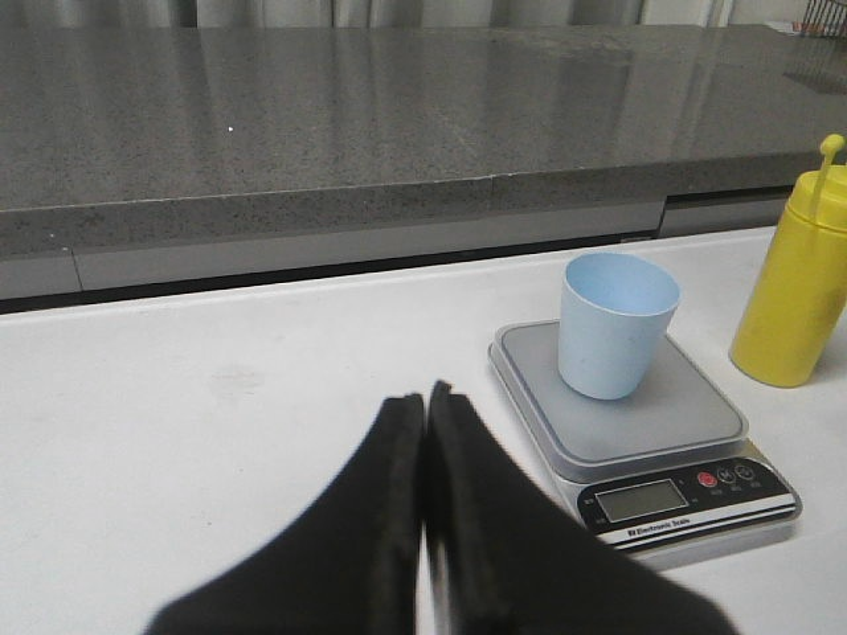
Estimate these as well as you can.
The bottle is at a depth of 498 mm.
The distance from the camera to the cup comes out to 456 mm.
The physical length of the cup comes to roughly 99 mm.
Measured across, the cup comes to 66 mm.
